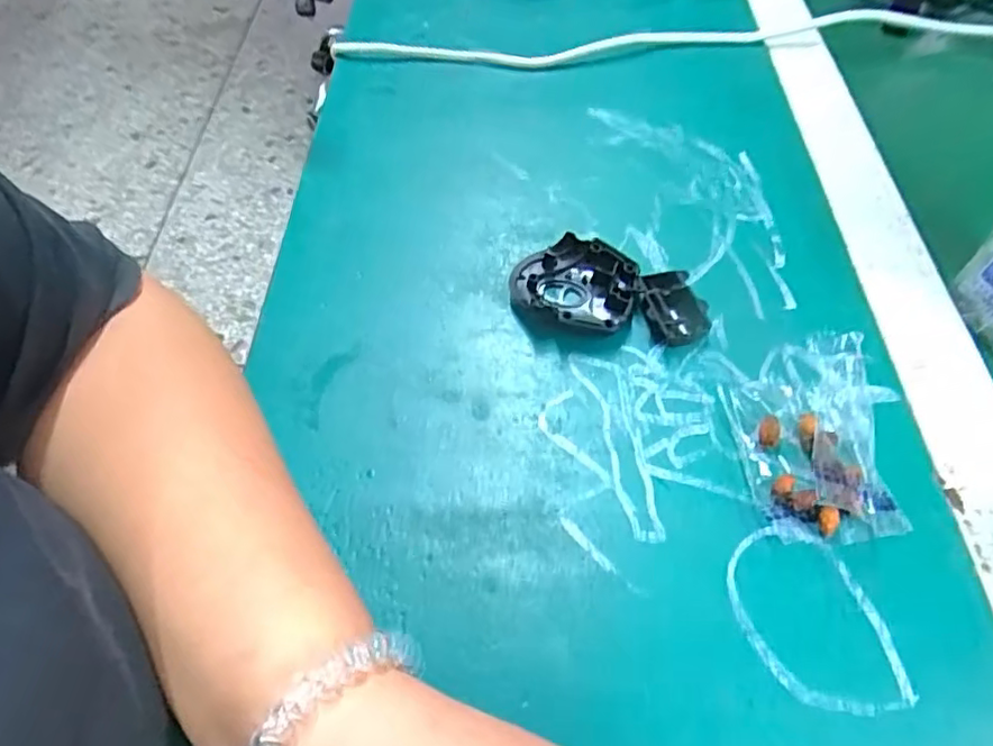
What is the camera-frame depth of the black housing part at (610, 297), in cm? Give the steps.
Opposite edges: (509, 277), (710, 322)
Real size across the line of sight: about 10.1 cm
Size in pixels = sqrt((710 - 509)^2 + (322 - 277)^2) = 206 px
Focal length: about 670 px
Depth = focal length * real size / size in pixels = 670 * 10.1 / 206 = 32.8 cm
